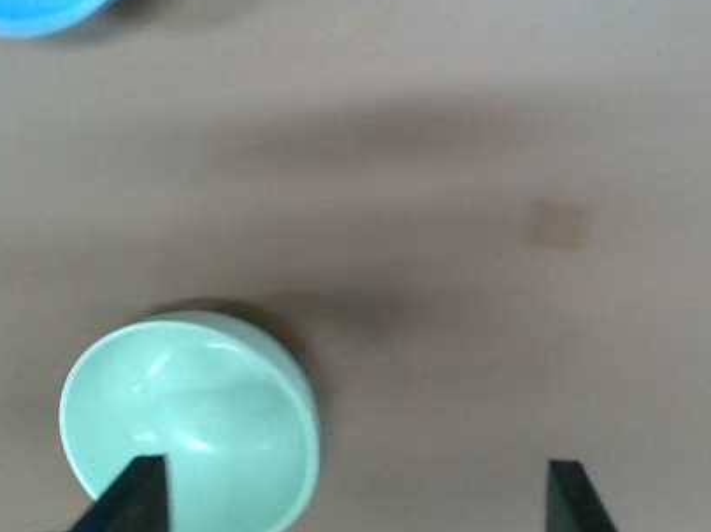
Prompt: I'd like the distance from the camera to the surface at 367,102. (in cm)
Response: 32.9 cm, roughly.

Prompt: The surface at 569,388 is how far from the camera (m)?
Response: It's roughly 0.364 m from the lens.

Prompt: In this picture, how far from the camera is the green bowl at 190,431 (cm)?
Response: About 38.4 cm from the camera.

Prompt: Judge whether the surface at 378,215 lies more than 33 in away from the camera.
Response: No

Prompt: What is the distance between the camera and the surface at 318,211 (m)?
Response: The surface at 318,211 sits about 0.353 m away.

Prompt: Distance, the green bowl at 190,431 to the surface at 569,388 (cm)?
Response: ~20.8 cm

